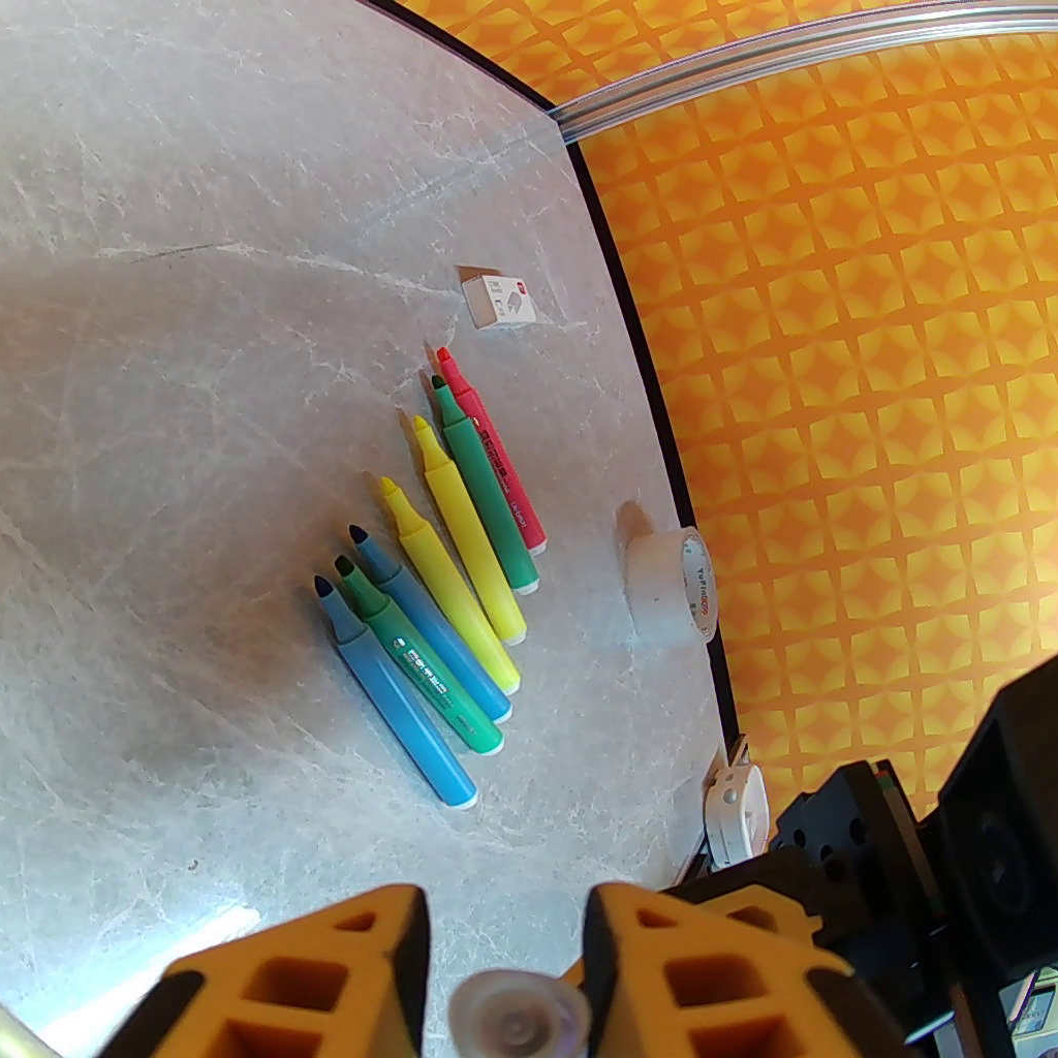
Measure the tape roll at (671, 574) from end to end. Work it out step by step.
Physical size ~ 8.2 cm
Endpoints: (664, 532), (677, 642)
Size in pixels = sqrt((677 - 664)**2 + (642 - 532)**2) = 111 px
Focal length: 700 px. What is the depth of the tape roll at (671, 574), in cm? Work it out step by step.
Depth = focal length * physical size / size in pixels = 700 * 8.2 / 111 = 51.7 cm
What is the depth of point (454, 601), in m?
0.307
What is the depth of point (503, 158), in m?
0.479
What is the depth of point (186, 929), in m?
0.179
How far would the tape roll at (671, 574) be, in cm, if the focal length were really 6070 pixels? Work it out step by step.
Depth = focal length * physical size / size in pixels = 6070 * 8.2 / 111 = 448.4 cm
